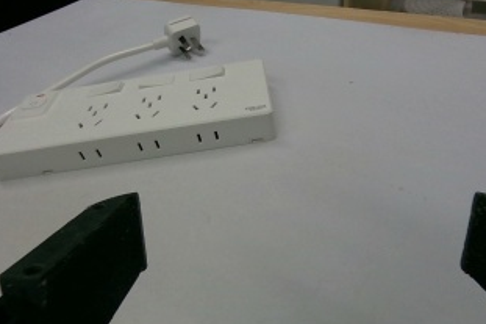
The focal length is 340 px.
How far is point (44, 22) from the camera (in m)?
0.527
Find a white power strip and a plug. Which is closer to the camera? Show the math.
White power strip: pixel (150, 116), depth ~ 25.0 cm
Plug: pixel (183, 28), depth ~ 35.4 cm
Comparison: 25.0 < 35.4
Answer: white power strip
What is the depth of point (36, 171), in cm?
25.1
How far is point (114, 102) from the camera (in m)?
0.270
